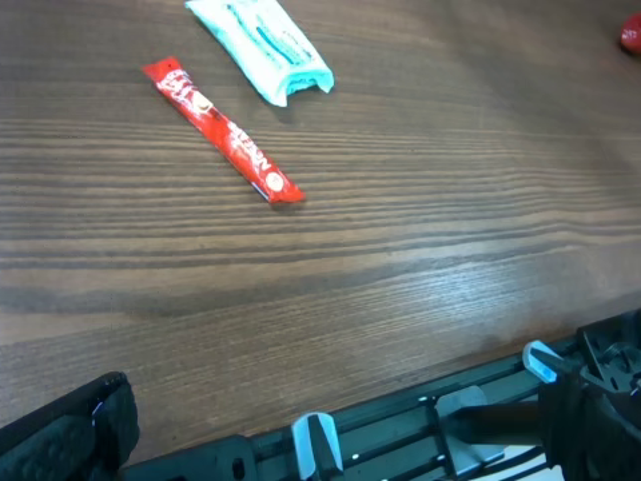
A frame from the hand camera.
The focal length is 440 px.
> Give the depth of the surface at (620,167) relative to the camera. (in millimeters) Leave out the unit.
540
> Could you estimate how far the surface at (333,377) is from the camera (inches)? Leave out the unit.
12.0
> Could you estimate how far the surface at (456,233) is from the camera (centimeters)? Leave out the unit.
39.8
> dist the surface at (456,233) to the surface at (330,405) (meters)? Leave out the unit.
0.197
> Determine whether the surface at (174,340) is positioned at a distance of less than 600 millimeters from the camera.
yes
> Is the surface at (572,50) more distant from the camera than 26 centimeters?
yes
